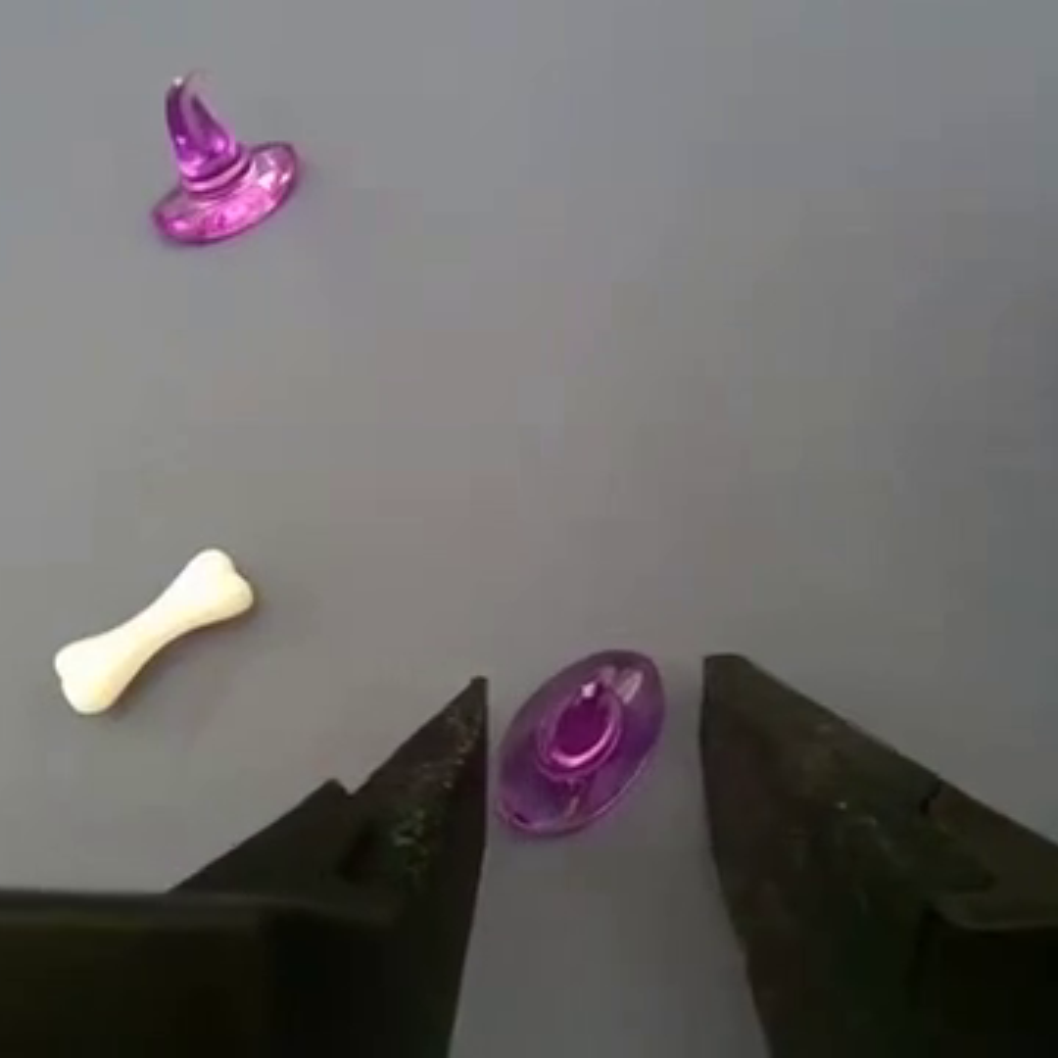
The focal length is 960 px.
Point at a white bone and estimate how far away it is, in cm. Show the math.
Position in the image: (157, 636)
Endpoints: (62, 694), (238, 571)
Apparent span = √((238 − 62)² + (694 − 571)²) = 215 px
True span ≈ 2.5 cm
Distance = focal length × true span / apparent span = 960 × 2.5 / 215 = 11.2 cm
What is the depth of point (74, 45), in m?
0.167
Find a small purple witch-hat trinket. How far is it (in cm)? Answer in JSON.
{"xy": [580, 745], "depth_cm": 10.8}
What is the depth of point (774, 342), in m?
0.130
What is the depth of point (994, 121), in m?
0.142
